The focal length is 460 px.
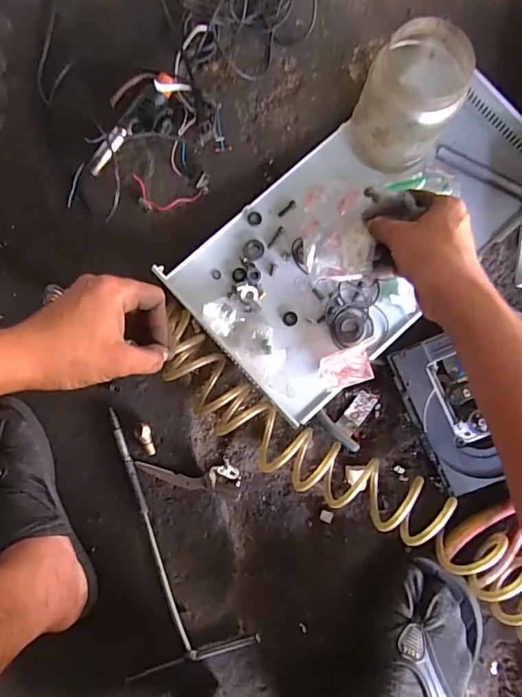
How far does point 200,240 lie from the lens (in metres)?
0.561

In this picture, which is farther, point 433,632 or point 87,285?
point 433,632

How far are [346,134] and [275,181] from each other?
10.2 cm

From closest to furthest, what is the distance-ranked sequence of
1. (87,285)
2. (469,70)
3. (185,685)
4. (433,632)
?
1. (87,285)
2. (469,70)
3. (433,632)
4. (185,685)

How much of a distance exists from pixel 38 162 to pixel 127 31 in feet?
0.665

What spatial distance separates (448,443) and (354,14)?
1.801 ft

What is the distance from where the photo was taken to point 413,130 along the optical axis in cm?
47.1

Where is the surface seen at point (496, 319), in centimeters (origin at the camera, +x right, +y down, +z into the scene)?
(17.9, -2.2, 34.7)

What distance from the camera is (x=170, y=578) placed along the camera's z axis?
555mm

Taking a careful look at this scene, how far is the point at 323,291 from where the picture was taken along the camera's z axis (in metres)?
0.547

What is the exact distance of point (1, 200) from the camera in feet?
2.021

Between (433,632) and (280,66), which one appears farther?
(280,66)

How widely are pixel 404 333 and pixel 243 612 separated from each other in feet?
1.263

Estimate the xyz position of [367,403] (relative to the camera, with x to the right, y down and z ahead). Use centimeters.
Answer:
(13.5, 7.0, 57.6)

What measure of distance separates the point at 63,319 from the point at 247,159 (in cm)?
34.3

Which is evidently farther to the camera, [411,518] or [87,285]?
[411,518]

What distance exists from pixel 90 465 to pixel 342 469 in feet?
1.042

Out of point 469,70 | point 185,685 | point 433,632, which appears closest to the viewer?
point 469,70

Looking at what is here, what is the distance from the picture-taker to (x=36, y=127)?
60.5 centimetres

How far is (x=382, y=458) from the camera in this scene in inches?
22.38

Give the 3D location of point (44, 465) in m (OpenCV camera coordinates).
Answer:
(-0.268, 0.145, 0.567)

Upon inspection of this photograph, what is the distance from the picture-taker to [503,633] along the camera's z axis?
52.9cm

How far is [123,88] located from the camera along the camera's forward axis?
0.579 meters
